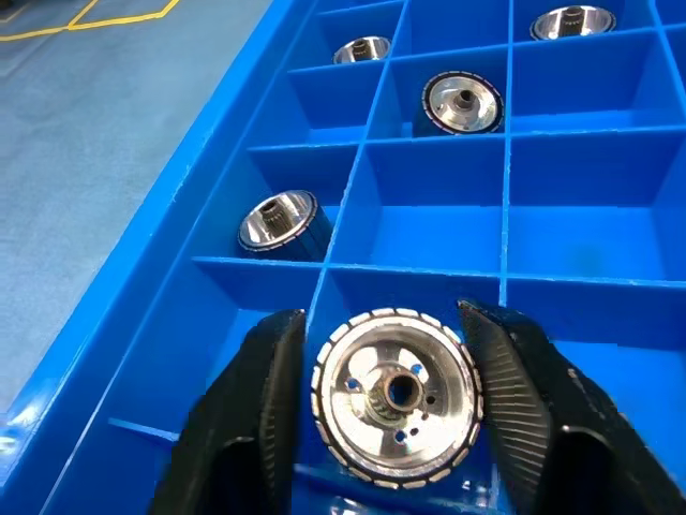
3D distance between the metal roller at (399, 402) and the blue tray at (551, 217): 5 in
